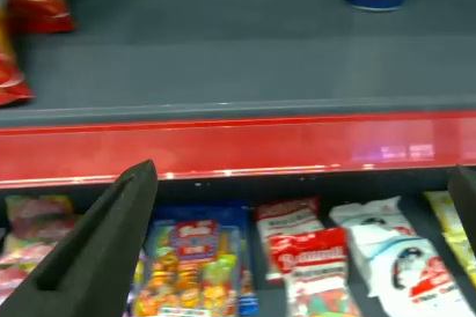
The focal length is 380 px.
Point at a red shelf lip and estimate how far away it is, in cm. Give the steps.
Pixel: (278, 146)
Endpoints: (292, 119), (295, 173)
Size in pixels = sqrt((295 - 292)^2 + (173 - 119)^2) = 54 px
Actual size: about 3.7 cm
Distance = focal length * actual size / size in pixels = 380 * 3.7 / 54 = 26.0 cm
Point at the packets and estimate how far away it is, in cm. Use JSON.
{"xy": [313, 279], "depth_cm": 57.8}
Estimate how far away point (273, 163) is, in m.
0.26
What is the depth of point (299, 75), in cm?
29.1
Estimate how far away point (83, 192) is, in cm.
67.0
